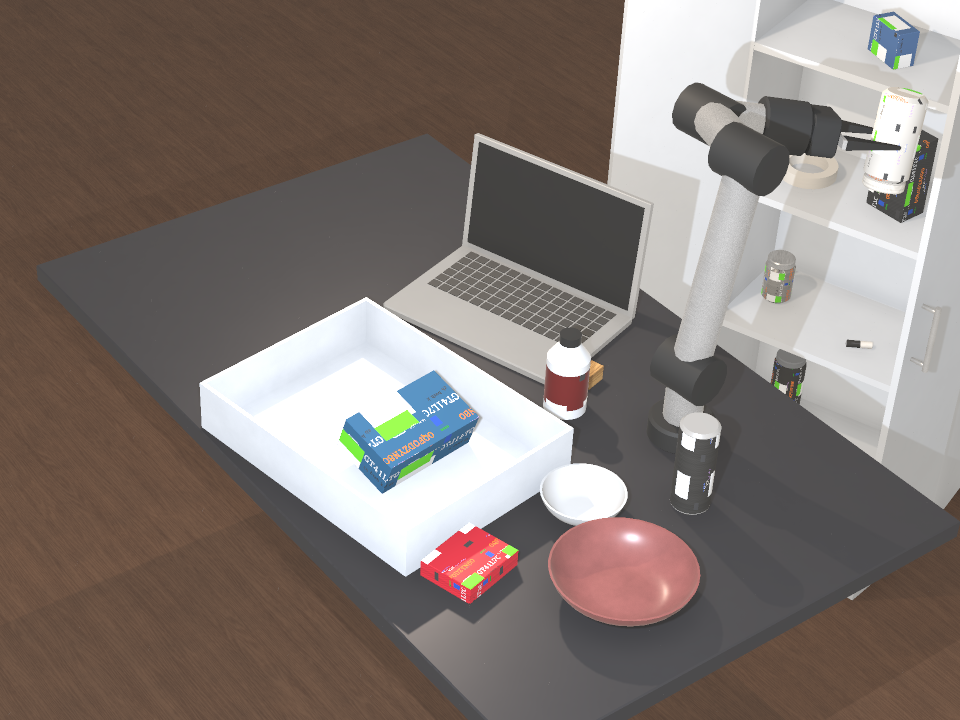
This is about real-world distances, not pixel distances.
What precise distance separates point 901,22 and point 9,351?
201.3 cm

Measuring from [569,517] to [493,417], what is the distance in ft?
0.793

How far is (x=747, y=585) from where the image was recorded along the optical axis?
2.477 meters

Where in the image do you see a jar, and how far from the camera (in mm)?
(899, 131), 2698 mm

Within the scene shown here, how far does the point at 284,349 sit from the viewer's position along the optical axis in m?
2.724

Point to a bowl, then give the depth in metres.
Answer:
(623,571), 2.482 metres

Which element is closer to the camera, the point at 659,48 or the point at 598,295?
the point at 598,295

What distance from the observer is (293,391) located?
108.21 inches

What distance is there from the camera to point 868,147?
8.806 ft

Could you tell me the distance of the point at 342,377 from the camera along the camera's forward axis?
2779mm

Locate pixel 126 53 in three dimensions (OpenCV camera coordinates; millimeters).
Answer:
(-961, -833, 5401)

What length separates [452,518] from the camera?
8.136 feet

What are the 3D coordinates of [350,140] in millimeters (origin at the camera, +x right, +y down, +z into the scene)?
(-331, -561, 5082)

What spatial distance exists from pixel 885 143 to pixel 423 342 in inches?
27.02

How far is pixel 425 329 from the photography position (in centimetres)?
288.1

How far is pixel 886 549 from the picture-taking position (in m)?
2.543

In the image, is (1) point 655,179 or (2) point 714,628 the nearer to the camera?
(2) point 714,628

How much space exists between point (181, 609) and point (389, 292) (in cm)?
101.3

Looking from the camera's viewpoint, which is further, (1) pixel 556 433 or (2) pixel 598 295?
(2) pixel 598 295
